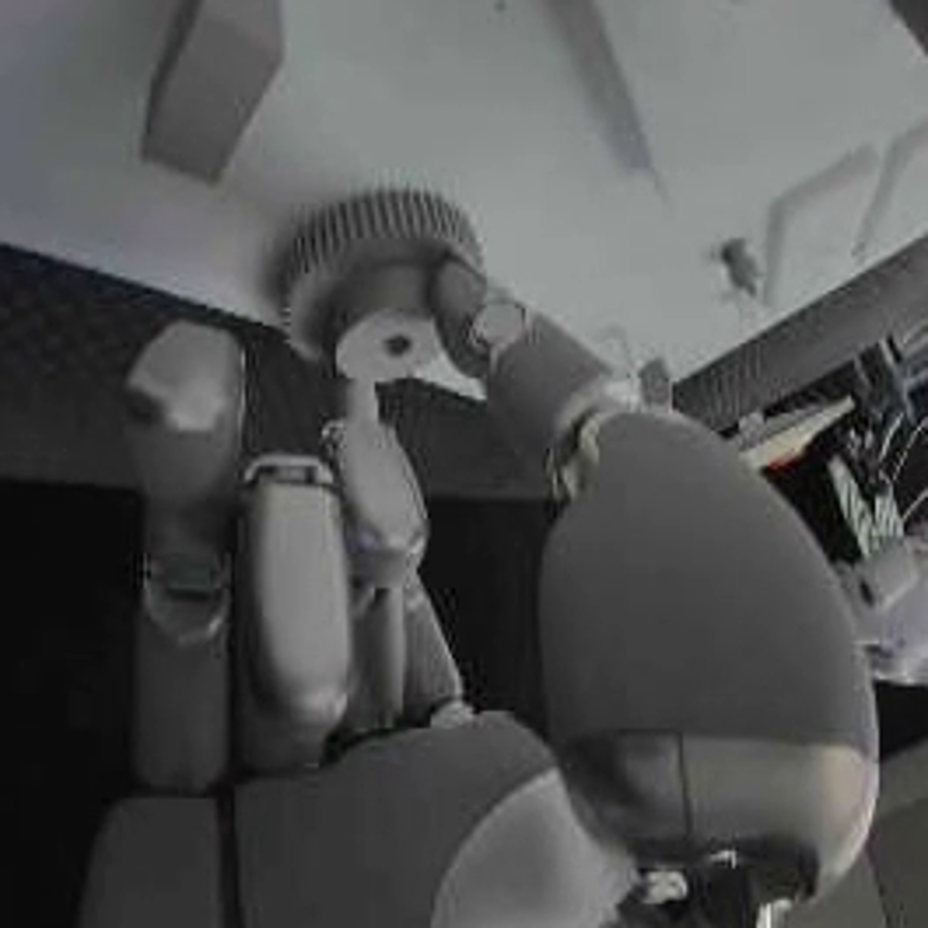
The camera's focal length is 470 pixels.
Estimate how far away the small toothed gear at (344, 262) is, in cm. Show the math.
Physical span ≈ 3.6 cm
Endpoints: (293, 239), (424, 300)
Span in pixels = sqrt((424 - 293)^2 + (300 - 239)^2) = 145 px
Distance = focal length * physical span / span in pixels = 470 * 3.6 / 145 = 11.7 cm
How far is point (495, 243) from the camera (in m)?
0.14
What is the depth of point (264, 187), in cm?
9.5
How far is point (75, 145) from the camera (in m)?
0.07
